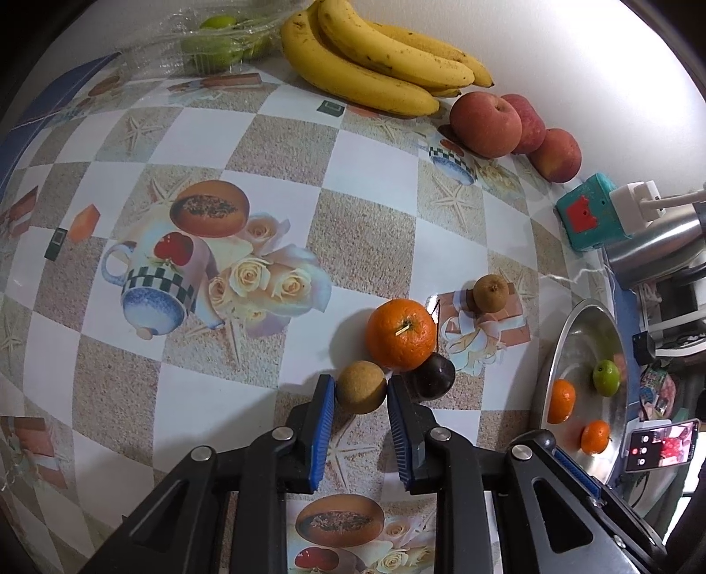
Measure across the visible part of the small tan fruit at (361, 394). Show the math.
Real size: about 2.6 cm
Endpoints: (361, 360), (361, 414)
Apparent size = 414 - 360 = 54 px
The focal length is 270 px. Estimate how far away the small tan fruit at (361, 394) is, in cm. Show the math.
Distance from the camera = focal length * real size / apparent size = 270 * 2.6 / 54 = 13.0 cm
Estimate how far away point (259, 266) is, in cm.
14.3
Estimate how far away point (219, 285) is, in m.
0.13
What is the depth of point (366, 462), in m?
0.14
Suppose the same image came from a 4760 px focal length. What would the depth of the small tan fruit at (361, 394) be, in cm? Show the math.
Distance from the camera = focal length * real size / apparent size = 4760 * 2.6 / 54 = 229.2 cm
